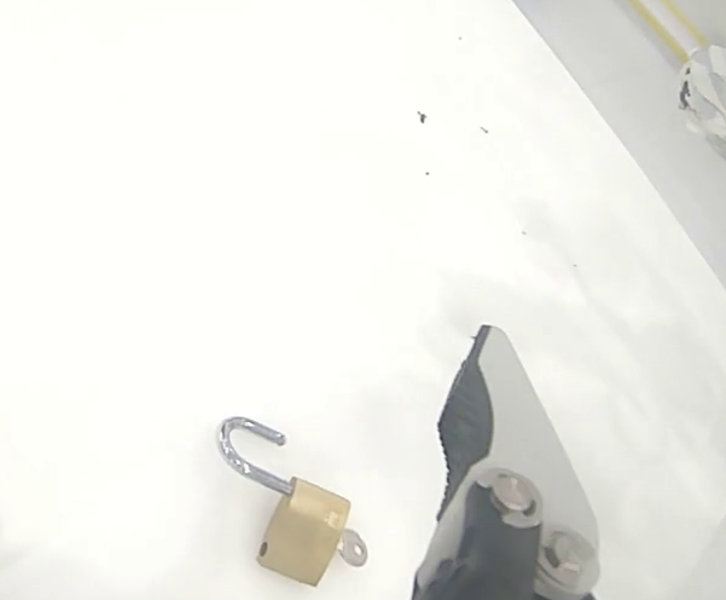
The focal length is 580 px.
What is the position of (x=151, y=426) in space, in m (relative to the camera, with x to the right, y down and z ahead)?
(-0.105, 0.065, 0.280)

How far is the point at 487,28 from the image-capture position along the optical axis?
0.637 meters

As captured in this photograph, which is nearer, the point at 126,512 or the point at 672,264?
the point at 126,512

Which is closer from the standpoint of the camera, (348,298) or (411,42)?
(348,298)

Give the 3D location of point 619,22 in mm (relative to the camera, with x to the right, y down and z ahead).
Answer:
(1088, -1197, 2809)

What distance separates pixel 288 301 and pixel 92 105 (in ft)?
0.576

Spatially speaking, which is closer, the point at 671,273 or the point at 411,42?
the point at 411,42

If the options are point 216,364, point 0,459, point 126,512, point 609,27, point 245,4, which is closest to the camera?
point 0,459

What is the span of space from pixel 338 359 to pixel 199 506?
0.126m

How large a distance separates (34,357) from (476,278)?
0.321m

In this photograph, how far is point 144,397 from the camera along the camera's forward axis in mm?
283

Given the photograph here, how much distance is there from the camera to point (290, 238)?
0.381 meters

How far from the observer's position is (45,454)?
0.245 metres

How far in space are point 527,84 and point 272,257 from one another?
1.281 ft

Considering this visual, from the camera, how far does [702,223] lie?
2363 millimetres

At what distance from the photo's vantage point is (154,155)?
1.137 feet

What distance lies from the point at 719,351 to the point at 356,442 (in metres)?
0.438

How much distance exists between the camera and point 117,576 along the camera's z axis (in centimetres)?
24.3

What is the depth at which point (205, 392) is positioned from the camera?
0.998ft

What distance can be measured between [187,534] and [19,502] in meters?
0.082

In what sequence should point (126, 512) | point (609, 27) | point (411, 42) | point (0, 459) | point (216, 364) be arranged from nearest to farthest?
1. point (0, 459)
2. point (126, 512)
3. point (216, 364)
4. point (411, 42)
5. point (609, 27)

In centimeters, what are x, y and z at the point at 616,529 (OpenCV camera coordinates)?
(17.0, 15.7, 44.4)

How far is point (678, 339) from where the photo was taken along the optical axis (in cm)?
59.3
